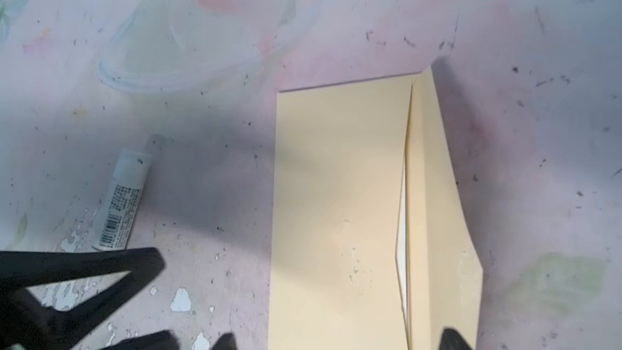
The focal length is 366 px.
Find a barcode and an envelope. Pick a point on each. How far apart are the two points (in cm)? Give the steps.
Barcode: pixel (111, 228), depth ≈ 31.0 cm
Envelope: pixel (339, 221), depth ≈ 25.1 cm
Gap across the image ≈ 19.3 cm
Depth gap = 31.0 − 25.1 = 5.9 cm
Distance = √(gap across the image² + depth gap²) = √(19.3² + 5.9²) = 20.2 cm
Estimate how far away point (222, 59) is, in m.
0.321
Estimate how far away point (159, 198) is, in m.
0.322
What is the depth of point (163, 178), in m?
0.325
